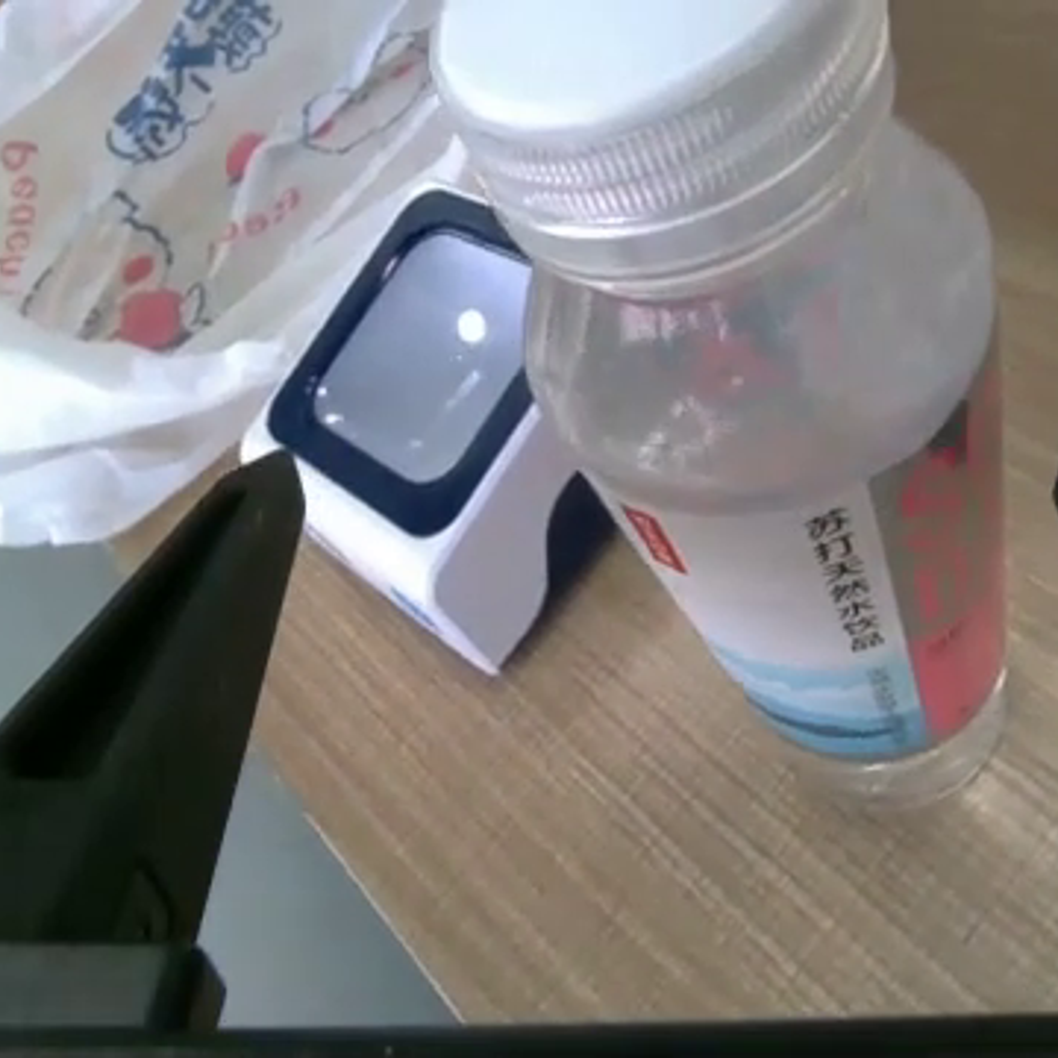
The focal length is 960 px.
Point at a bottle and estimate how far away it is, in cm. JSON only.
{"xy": [762, 371], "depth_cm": 9.5}
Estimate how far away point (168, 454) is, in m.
0.36
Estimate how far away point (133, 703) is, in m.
0.09
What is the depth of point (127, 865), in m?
0.08
